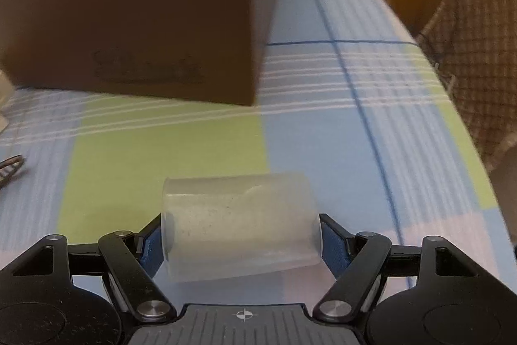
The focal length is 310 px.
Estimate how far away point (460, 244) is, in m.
0.161
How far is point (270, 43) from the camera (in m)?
0.272
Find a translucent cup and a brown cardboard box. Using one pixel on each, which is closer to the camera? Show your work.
Translucent cup: pixel (240, 226), depth ≈ 12.3 cm
Brown cardboard box: pixel (120, 32), depth ≈ 18.7 cm
Depths: 12.3 < 18.7
Closer to the camera: translucent cup
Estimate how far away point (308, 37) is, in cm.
27.5
